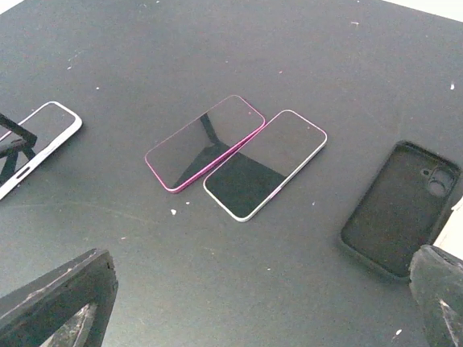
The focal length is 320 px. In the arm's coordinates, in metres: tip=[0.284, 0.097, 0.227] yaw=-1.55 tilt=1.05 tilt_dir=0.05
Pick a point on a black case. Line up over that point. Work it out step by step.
Black case: at (398, 217)
Where the gripper would land: (277, 330)
Gap right in the image ≈ 0.125 m
Gap up in the image ≈ 0.098 m
Image right, in the arm's axes = (cos(yaw), sin(yaw)) = (cos(-1.55), sin(-1.55)) = (0.021, -1.000)
Image up, in the arm's axes = (-sin(yaw), cos(yaw)) = (1.000, 0.021)
Move = gap right × image right + gap up × image up = 0.125 × (0.021, -1.000) + 0.098 × (1.000, 0.021) = (0.101, -0.123) m
New position = tip + move = (0.284, 0.097) + (0.101, -0.123) = (0.385, -0.026) m
Distance to move = √(0.101² + (-0.123)²) = 0.159 m
Lined up already (within 0.02 m)? 0.159 ≥ 0.02, so no
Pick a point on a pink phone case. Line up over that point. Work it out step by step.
Pink phone case: at (247, 138)
Where the gripper would land: (277, 330)
Gap right in the image ≈ -0.030 m
Gap up in the image ≈ 0.206 m
Image right, in the arm's axes = (cos(yaw), sin(yaw)) = (cos(-1.55), sin(-1.55)) = (0.021, -1.000)
Image up, in the arm's axes = (-sin(yaw), cos(yaw)) = (1.000, 0.021)
Move = gap right × image right + gap up × image up = -0.030 × (0.021, -1.000) + 0.206 × (1.000, 0.021) = (0.205, 0.034) m
New position = tip + move = (0.284, 0.097) + (0.205, 0.034) = (0.489, 0.131) m
Distance to move = √(0.205² + 0.034²) = 0.208 m
Lined up already (within 0.02 m)? 0.208 ≥ 0.02, so no
